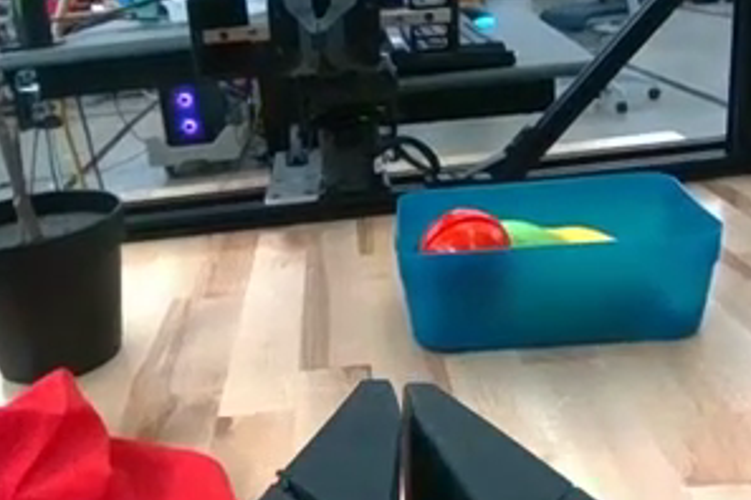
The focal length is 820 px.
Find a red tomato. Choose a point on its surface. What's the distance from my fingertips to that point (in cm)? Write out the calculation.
Where the fingertips would meet: pixel (399, 417), depth ≈ 11.0 cm
Red tomato: pixel (464, 231), depth ≈ 52.9 cm
Ahead = object depth - fingertip depth = 52.9 - 11.0 = 41.9 cm
Right of the fingertips ≈ 8.1 cm
Down from the fingertips ≈ -4.7 cm
Total distance = √(ahead² + right² + down²) = √(41.9² + 8.1² + (-4.7)²) = 42.9 cm
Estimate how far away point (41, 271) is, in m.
0.513
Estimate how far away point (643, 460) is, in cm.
40.6
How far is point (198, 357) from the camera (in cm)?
56.5
